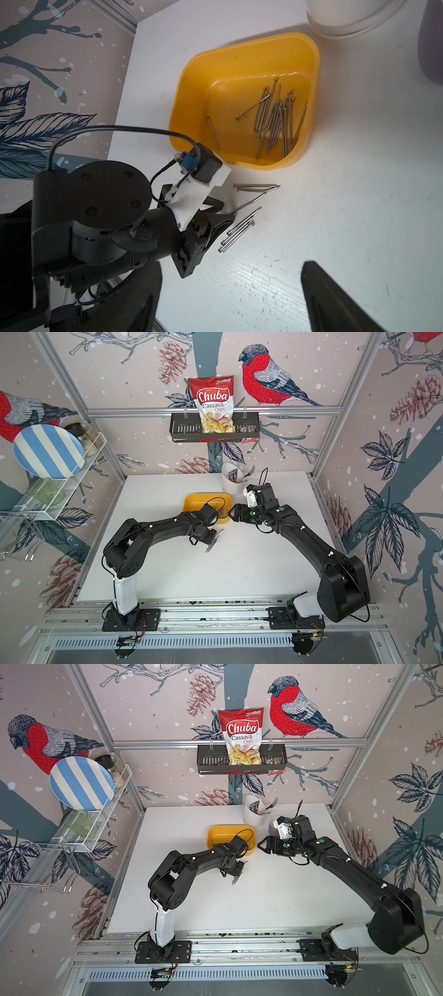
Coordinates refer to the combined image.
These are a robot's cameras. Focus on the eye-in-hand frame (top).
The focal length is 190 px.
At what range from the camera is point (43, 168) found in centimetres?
56.9

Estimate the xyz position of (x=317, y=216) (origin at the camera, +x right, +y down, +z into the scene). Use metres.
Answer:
(0.126, 0.062, 0.239)

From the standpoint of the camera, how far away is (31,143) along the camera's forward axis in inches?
21.33

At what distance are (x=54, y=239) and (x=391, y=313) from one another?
0.305 m

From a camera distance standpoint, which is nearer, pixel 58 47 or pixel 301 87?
pixel 301 87

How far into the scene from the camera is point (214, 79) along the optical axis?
0.366 m

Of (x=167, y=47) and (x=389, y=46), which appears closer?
(x=389, y=46)

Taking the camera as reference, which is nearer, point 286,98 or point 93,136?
point 286,98

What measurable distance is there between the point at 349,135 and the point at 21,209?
1.114 ft

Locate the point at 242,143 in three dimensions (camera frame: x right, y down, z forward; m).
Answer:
(0.036, -0.037, 0.321)

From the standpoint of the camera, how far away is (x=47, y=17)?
0.516 meters

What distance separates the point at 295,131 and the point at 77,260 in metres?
0.273

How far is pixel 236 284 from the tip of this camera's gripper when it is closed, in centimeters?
23.5

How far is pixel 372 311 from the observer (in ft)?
0.639

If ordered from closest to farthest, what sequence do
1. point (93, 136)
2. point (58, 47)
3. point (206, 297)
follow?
1. point (206, 297)
2. point (58, 47)
3. point (93, 136)

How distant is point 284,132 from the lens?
0.899 ft

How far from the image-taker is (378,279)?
0.196 metres

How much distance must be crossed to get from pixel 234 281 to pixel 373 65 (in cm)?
34.2

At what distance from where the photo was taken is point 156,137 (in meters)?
0.478

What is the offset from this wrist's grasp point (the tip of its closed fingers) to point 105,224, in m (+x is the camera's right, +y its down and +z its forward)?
(-0.079, -0.015, 0.027)

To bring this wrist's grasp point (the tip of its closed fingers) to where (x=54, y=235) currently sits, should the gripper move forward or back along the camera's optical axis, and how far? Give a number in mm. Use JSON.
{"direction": "forward", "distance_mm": 23}

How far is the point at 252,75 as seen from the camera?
12.66 inches

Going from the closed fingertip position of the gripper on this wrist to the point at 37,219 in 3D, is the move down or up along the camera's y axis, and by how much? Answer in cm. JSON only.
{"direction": "up", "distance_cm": 2.1}

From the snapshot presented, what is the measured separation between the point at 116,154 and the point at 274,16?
53.9cm

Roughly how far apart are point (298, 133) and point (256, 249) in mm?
173

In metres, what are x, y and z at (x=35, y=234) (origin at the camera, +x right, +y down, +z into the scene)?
(-0.107, 0.037, 0.114)

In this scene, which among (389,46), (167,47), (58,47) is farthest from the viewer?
(58,47)
